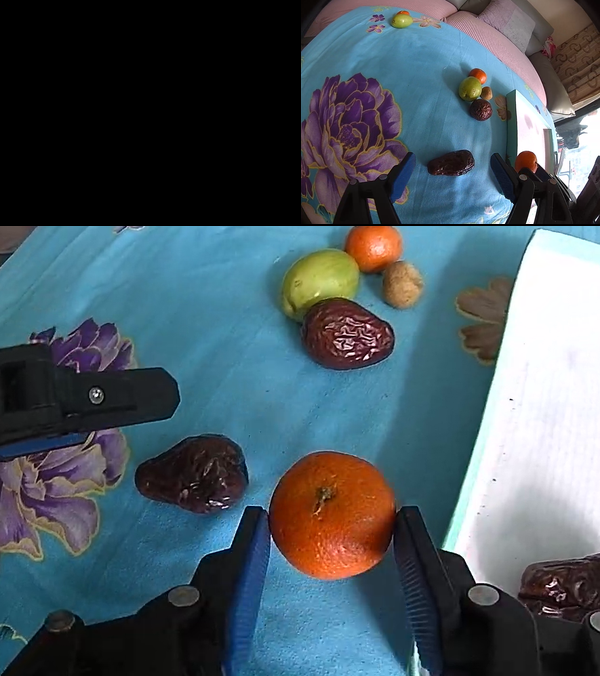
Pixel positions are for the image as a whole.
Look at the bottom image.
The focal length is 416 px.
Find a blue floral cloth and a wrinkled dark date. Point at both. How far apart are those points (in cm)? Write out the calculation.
Blue floral cloth: pixel (209, 324), depth ≈ 24.2 cm
Wrinkled dark date: pixel (194, 473), depth ≈ 16.3 cm
Gap in the image plane ≈ 8.0 cm
Depth gap = 24.2 - 16.3 = 7.9 cm
Straight-line distance = √(gap in the image plane² + depth gap²) = √(8.0² + 7.9²) = 11.2 cm
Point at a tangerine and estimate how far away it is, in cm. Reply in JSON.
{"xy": [333, 512], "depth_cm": 10.9}
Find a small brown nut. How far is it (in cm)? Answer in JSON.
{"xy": [401, 283], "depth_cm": 21.4}
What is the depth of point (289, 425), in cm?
19.5
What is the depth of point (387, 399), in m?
0.194
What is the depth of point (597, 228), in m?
0.236
